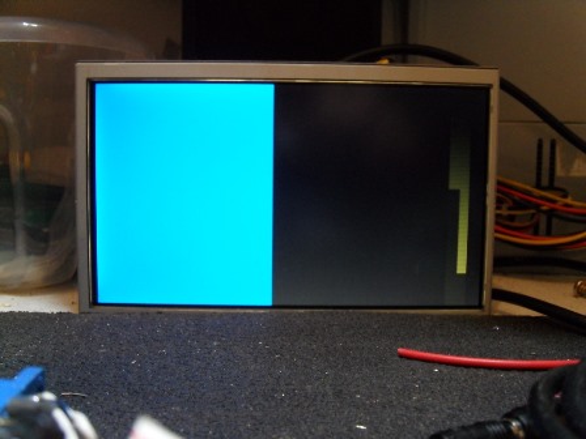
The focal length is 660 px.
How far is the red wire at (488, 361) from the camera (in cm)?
20.7
